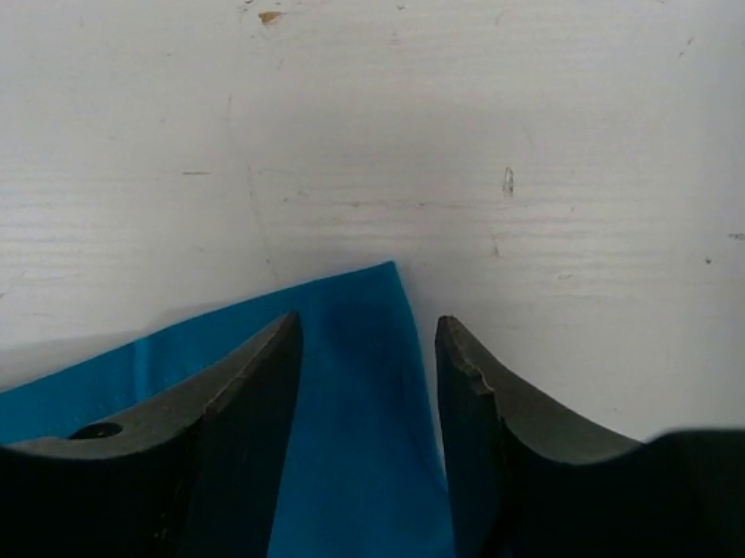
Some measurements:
**Robot, is the teal cloth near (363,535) under 6 in from your finger tips? Yes or no?**
yes

